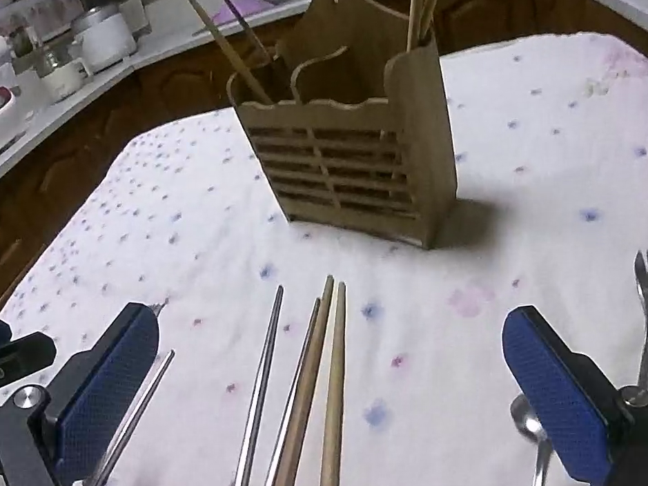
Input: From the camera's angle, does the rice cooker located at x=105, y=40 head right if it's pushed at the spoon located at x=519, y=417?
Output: yes
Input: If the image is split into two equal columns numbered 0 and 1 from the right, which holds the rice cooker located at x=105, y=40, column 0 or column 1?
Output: column 1
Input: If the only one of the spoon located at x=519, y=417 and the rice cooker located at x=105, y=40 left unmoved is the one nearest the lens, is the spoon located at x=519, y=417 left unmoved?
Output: yes
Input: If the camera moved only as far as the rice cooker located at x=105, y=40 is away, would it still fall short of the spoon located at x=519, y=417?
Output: no
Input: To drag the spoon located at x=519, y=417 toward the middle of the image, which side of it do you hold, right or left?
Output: left
